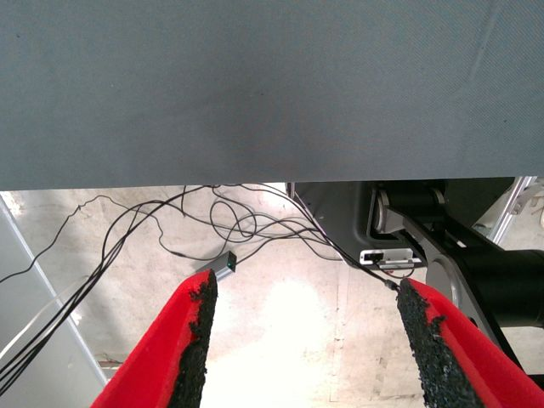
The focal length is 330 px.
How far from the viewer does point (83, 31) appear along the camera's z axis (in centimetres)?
18.1

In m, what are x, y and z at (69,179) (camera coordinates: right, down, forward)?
(-0.147, -0.019, 0.231)

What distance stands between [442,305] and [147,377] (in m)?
0.067

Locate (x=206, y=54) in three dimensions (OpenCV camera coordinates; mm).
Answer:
(-41, -87, 189)

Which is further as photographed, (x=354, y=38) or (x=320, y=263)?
(x=320, y=263)

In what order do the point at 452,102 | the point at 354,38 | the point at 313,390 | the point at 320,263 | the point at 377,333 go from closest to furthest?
the point at 354,38, the point at 452,102, the point at 320,263, the point at 377,333, the point at 313,390

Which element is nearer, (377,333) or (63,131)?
(63,131)

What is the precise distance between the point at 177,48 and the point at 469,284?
1.620 feet

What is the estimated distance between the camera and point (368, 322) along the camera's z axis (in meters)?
1.711

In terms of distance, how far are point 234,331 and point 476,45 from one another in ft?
5.734

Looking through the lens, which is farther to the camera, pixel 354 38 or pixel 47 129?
pixel 47 129

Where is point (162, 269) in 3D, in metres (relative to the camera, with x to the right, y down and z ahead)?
(-0.514, 0.280, 1.475)

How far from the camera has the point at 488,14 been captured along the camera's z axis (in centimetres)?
18.1

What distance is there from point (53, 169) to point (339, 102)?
198mm

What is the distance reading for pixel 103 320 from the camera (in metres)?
1.672

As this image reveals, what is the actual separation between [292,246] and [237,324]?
23.37 inches

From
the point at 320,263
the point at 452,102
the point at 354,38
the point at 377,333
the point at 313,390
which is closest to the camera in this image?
the point at 354,38

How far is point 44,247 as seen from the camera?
138.9cm

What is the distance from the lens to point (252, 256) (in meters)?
1.439

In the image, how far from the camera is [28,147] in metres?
0.217

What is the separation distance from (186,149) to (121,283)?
1514 mm

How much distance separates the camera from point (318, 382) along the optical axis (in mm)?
2039

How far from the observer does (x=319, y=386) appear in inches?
81.35
